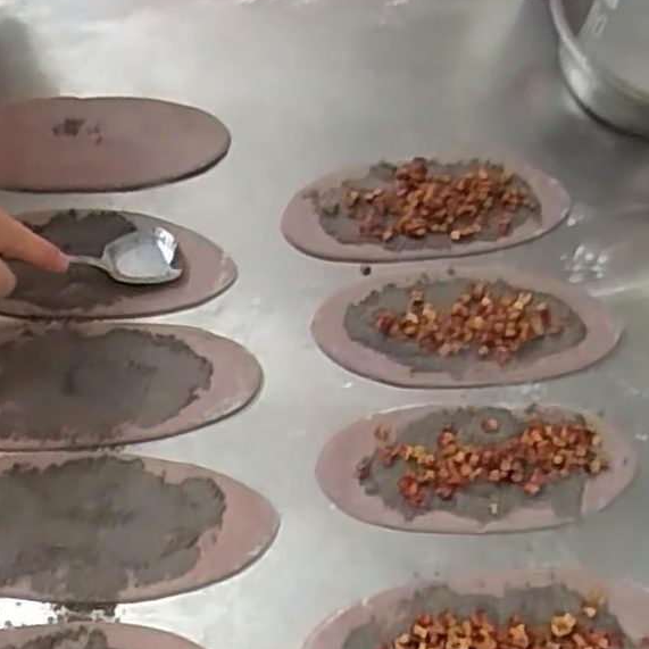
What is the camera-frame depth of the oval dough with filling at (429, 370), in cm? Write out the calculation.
Edges: (313, 338), (617, 319)
Physical span parallel to the image plane ≈ 19.5 cm
Apparent span = √((617 - 313)² + (338 - 319)²) = 305 px
Focal length ≈ 810 px
Distance from the camera = focal length × physical span / apparent span = 810 × 19.5 / 305 = 51.8 cm
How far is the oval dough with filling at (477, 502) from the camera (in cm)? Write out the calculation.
Edges: (314, 468), (635, 468)
Physical span parallel to the image plane ≈ 18.8 cm
Apparent span = 635 - 314 = 321 px
Distance from the camera = focal length × physical span / apparent span = 810 × 18.8 / 321 = 47.4 cm
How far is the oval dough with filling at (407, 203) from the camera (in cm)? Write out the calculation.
Edges: (281, 220), (569, 196)
Physical span parallel to the image plane ≈ 20.2 cm
Apparent span = √((569 - 281)² + (220 - 196)²) = 289 px
Distance from the camera = focal length × physical span / apparent span = 810 × 20.2 / 289 = 56.6 cm
